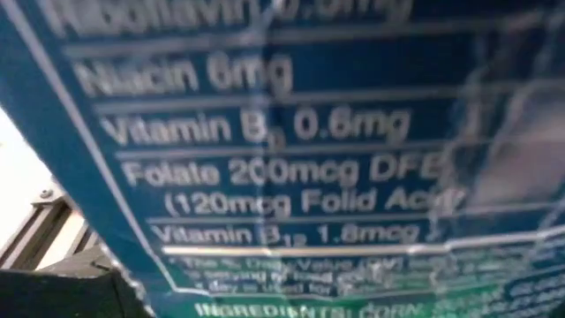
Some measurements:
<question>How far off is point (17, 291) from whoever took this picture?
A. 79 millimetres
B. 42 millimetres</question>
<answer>B. 42 millimetres</answer>
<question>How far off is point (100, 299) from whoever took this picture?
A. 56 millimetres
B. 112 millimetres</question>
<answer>A. 56 millimetres</answer>
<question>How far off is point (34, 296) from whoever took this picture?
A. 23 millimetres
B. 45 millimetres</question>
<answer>B. 45 millimetres</answer>
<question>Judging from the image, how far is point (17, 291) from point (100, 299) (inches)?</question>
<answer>0.7 inches.</answer>
